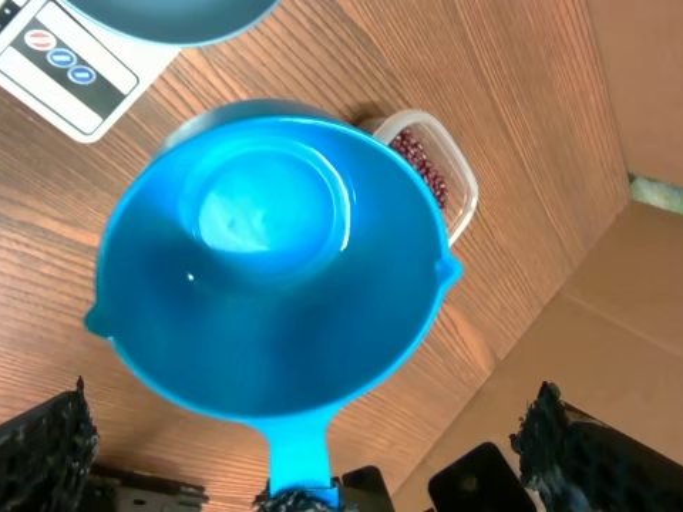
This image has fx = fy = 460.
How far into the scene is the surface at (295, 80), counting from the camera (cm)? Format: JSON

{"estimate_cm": 39.5}

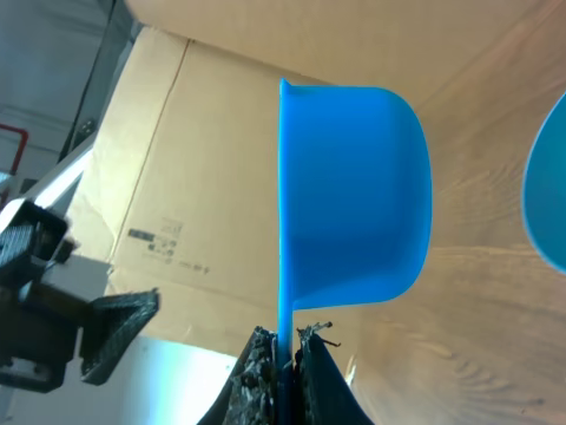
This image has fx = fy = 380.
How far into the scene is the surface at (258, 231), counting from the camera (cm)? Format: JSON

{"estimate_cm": 88.7}

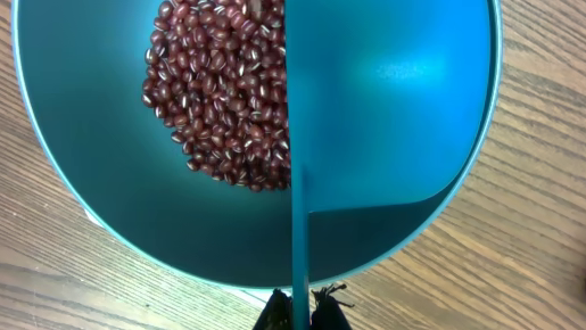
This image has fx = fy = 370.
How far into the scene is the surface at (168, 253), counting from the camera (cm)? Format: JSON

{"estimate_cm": 15.1}

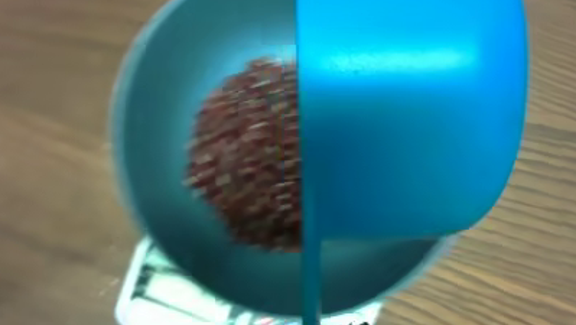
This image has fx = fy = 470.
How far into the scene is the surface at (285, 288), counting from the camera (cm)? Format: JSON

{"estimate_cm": 23.2}

